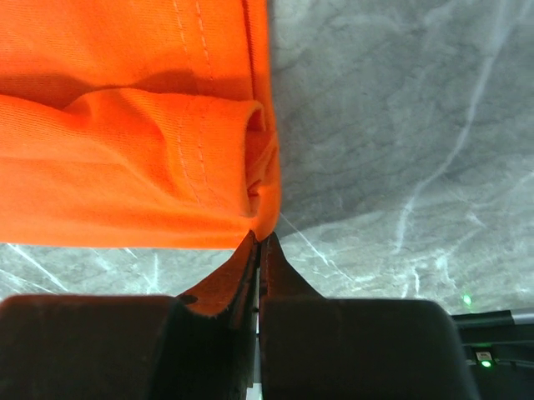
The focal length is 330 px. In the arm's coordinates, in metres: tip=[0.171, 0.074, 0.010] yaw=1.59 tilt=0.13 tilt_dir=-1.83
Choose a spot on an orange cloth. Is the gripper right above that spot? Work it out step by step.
Orange cloth: at (139, 142)
Where the gripper would land: (262, 236)
Error right in the picture ≈ -0.033 m
Error up in the picture ≈ 0.062 m
Picture right, in the arm's axes = (cos(yaw), sin(yaw)) = (cos(1.59), sin(1.59)) = (-0.019, 1.000)
Picture up, in the arm's axes = (-sin(yaw), cos(yaw)) = (-1.000, -0.019)
Move = error right · picture right + error up · picture up = -0.033 · (-0.019, 1.000) + 0.062 · (-1.000, -0.019) = (-0.061, -0.034) m
New position = tip + move = (0.171, 0.074) + (-0.061, -0.034) = (0.110, 0.040) m
Length of the move = √((-0.061)² + (-0.034)²) = 0.070 m
Lined up (within 0.02 m)? 0.070 ≥ 0.02, so no
